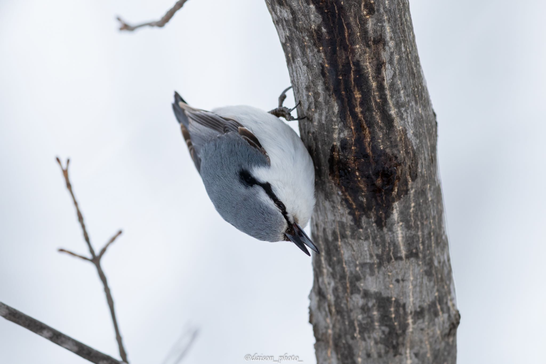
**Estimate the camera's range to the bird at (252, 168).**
15 inches

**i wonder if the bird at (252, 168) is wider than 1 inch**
yes

